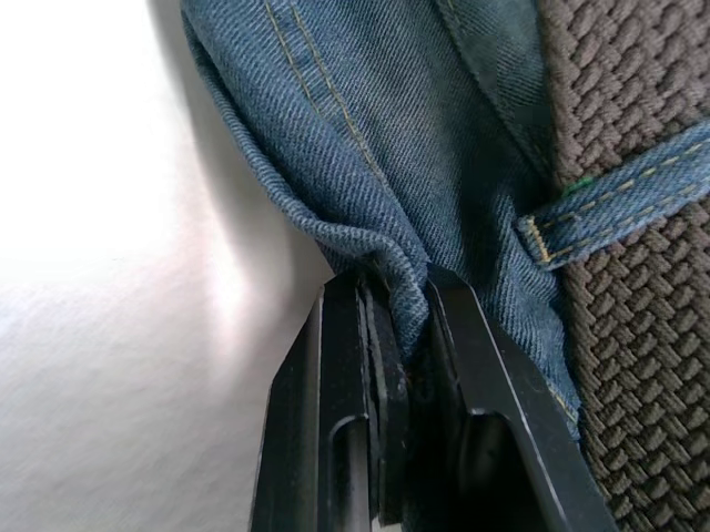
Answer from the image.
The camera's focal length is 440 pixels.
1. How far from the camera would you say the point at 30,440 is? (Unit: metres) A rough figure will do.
about 0.08 m
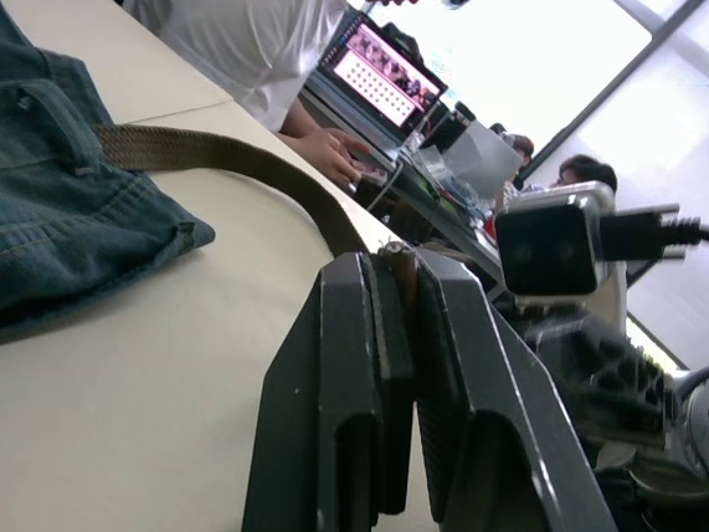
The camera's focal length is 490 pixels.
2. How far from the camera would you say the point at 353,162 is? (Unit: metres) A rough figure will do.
about 1.00 m
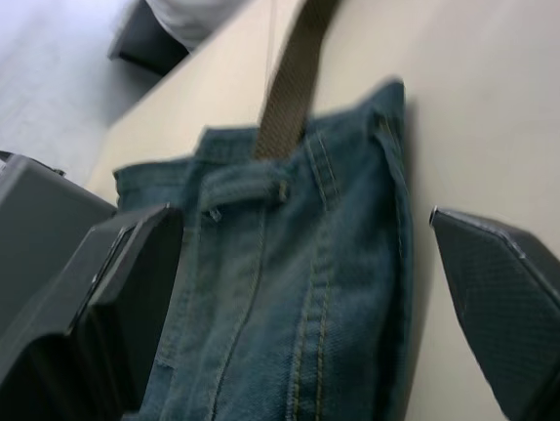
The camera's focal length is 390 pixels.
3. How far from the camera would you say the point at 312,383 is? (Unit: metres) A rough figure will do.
about 0.14 m
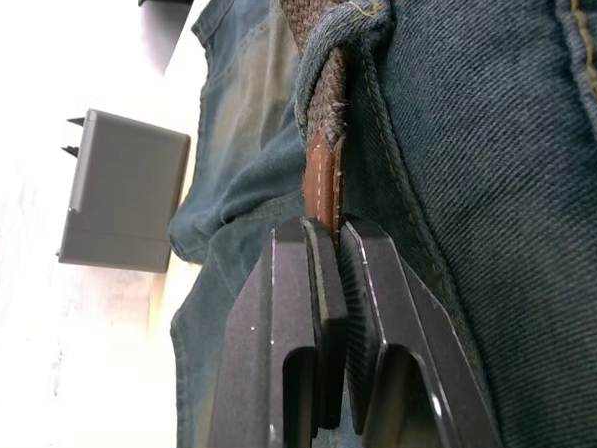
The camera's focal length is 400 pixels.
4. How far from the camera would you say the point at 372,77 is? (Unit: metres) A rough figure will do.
about 0.10 m
